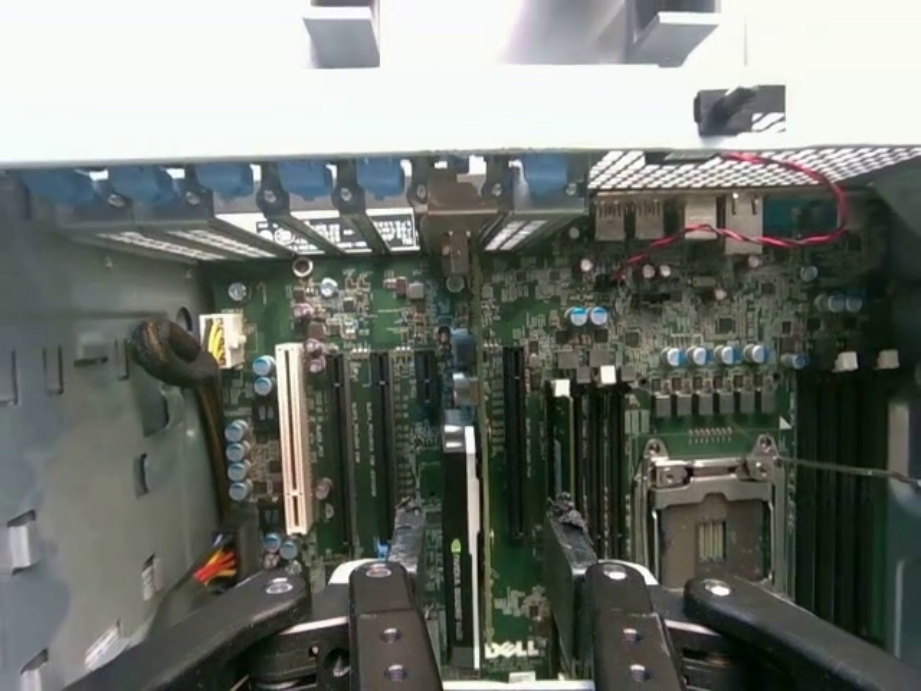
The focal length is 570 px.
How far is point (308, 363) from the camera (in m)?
0.259
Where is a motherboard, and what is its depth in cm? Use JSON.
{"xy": [596, 375], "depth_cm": 25.8}
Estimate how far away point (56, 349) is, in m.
0.162
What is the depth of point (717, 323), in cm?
27.1
